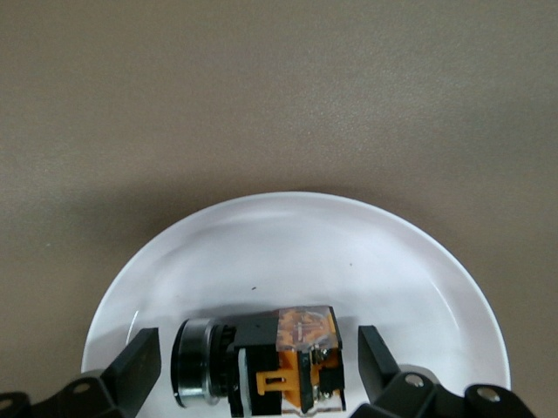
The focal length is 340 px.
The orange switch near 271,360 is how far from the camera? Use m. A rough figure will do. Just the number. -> 0.13
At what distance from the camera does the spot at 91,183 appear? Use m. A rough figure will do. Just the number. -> 0.15
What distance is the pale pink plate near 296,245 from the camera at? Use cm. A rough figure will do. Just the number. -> 15
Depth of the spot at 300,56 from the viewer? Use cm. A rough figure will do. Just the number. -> 14
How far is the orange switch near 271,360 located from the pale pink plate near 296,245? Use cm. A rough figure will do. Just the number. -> 5
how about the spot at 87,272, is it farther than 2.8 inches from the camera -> Yes.
